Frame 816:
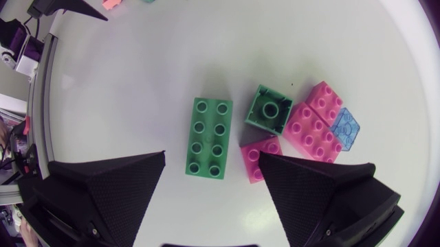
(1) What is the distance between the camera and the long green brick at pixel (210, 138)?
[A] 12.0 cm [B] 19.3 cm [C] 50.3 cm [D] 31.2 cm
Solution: [A] 12.0 cm
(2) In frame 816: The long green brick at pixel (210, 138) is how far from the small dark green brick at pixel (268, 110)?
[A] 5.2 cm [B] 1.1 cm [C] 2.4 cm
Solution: [A] 5.2 cm
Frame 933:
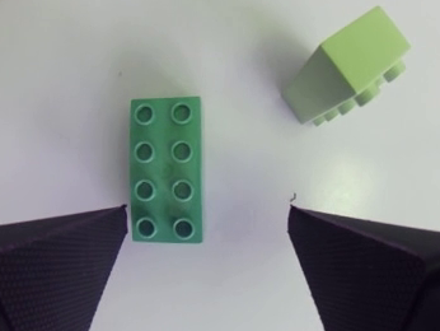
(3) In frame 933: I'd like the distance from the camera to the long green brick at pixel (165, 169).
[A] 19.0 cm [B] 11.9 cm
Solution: [B] 11.9 cm
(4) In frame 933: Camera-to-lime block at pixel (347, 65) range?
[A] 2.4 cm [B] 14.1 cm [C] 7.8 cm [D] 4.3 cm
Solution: [C] 7.8 cm
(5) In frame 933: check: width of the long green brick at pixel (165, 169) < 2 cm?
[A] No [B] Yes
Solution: [A] No
